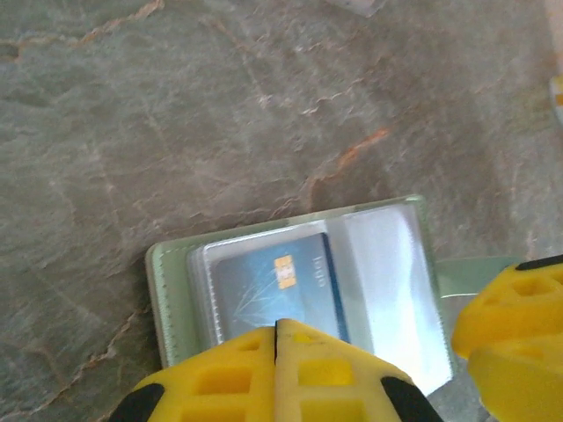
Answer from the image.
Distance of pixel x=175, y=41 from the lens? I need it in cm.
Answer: 12.5 cm
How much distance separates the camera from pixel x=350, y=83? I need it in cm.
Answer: 18.8 cm
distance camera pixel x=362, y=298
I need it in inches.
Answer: 6.2 in
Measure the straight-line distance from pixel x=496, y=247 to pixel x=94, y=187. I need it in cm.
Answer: 29.3 cm
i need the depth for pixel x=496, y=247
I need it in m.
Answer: 0.278 m
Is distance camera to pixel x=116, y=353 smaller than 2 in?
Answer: no
